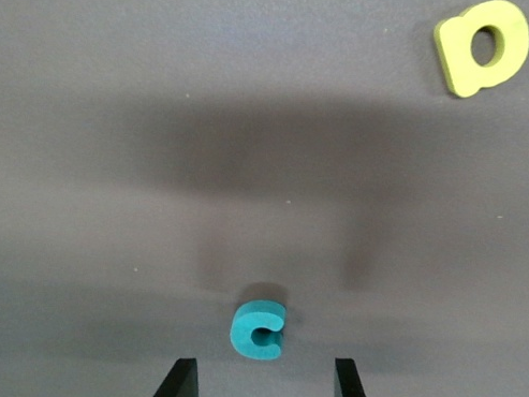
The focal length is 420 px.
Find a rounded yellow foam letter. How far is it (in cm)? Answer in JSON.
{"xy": [500, 16], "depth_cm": 12.1}
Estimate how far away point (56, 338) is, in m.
0.175
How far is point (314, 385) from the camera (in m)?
0.186
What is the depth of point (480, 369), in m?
0.182
